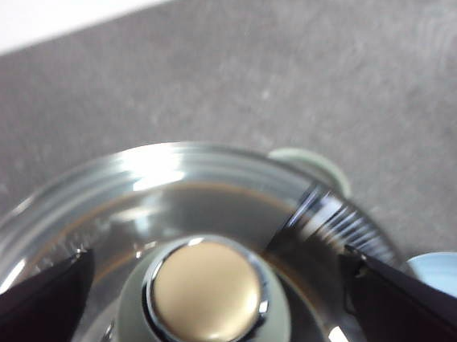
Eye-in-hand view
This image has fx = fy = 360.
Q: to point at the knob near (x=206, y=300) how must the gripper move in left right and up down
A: Move the gripper 4 mm left and 15 mm down.
